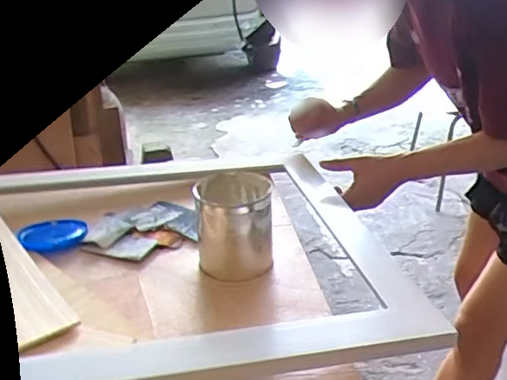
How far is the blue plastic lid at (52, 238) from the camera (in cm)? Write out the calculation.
Edge pixels: (18, 239), (88, 229)
Actual span ≈ 10.6 cm
Apparent span = sqrt((88 - 18)^2 + (239 - 229)^2) = 71 px
Focal length ≈ 540 px
Depth = focal length * actual span / apparent span = 540 * 10.6 / 71 = 80.6 cm
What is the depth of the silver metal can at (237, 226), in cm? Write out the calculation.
Edge pixels: (232, 171), (232, 281)
Actual span ≈ 14.8 cm
Apparent span = 281 - 171 = 110 px
Depth = focal length * actual span / apparent span = 540 * 14.8 / 110 = 72.7 cm
